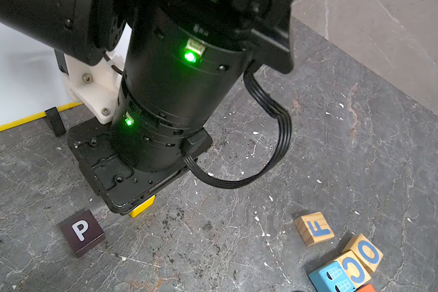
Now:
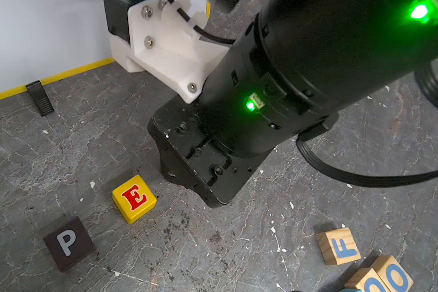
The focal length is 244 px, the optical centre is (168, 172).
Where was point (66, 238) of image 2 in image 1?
[80, 227]
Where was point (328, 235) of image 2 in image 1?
[304, 218]
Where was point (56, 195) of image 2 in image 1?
[69, 196]
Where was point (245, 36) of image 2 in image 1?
moved
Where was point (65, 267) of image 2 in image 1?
[79, 253]
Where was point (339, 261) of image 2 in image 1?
[316, 239]
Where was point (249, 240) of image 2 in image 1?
[236, 227]
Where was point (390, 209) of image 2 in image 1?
[357, 198]
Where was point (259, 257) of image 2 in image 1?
[247, 241]
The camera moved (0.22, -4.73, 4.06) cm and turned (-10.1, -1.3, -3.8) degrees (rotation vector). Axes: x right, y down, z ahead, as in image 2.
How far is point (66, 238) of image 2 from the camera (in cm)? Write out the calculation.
In image 1: (80, 227)
Lens distortion: small
Corrected for the turn = (80, 227) rotated by (10.1, 1.3, 3.8) degrees = (86, 177)
Shift in y = 177 − 238 = -61 px
Pixels from centre = 177 − 172 = 5 px
Depth = (focal length × move down − pixels from centre × move ahead) / shift = (244 × (-4.73) − 5 × 4.06) / (-61) = (-1154.12 − 20.3) / (-61) = -1174.42 / (-61) = 19.3 cm
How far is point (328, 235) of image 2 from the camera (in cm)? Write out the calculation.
In image 1: (304, 218)
Lens distortion: small
Corrected for the turn = (304, 218) rotated by (10.1, 1.3, 3.8) degrees = (307, 184)
Shift in y = 184 − 235 = -51 px
Pixels from centre = 184 − 172 = 12 px
Depth = (focal length × move down − pixels from centre × move ahead) / shift = (244 × (-4.73) − 12 × 4.06) / (-51) = (-1154.12 − 48.72) / (-51) = -1202.84 / (-51) = 23.6 cm
